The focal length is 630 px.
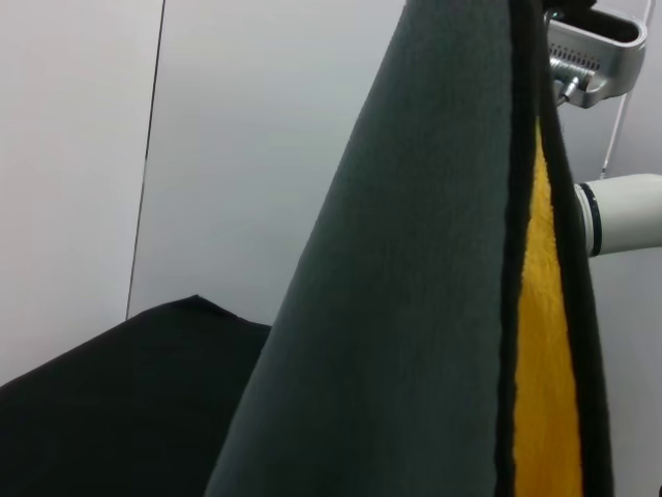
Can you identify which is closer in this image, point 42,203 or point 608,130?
point 42,203

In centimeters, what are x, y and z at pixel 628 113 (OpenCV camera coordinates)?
(65.4, -29.7, 136.8)

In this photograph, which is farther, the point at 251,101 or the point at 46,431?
the point at 251,101

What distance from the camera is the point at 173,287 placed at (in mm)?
915

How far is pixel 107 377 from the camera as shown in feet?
2.262

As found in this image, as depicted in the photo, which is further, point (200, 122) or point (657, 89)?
point (657, 89)

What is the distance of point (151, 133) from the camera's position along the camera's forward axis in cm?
86.1

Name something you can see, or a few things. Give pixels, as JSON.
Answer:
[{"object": "towel", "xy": [414, 310]}]

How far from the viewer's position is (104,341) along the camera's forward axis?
77.8 centimetres

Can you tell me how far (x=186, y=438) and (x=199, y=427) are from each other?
2.6cm

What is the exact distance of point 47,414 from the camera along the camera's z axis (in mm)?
600

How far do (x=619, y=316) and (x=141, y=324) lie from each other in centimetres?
96.7

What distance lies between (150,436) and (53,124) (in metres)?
0.329

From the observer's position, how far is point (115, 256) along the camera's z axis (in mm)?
842

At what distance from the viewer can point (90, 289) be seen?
31.28 inches

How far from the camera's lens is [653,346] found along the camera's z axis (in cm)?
121.3

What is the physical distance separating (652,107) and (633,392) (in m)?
0.587

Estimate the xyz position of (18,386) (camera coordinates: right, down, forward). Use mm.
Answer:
(-305, 135, 635)
